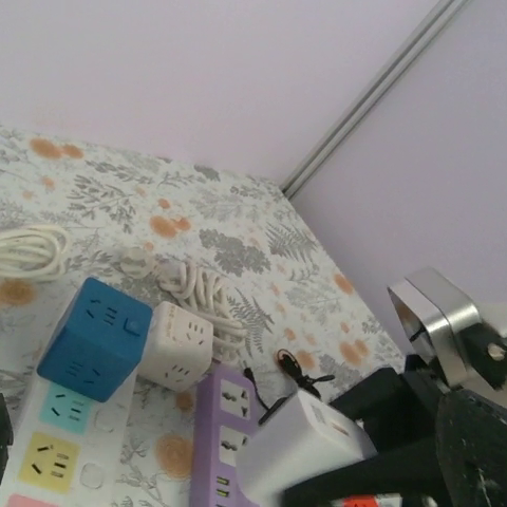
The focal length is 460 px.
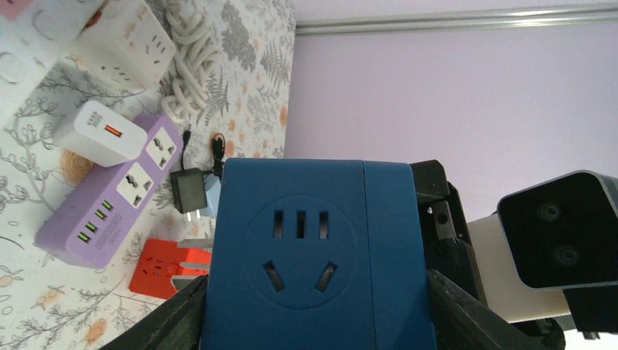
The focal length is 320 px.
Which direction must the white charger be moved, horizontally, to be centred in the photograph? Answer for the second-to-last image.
right

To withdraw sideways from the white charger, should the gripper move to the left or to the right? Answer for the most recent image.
right

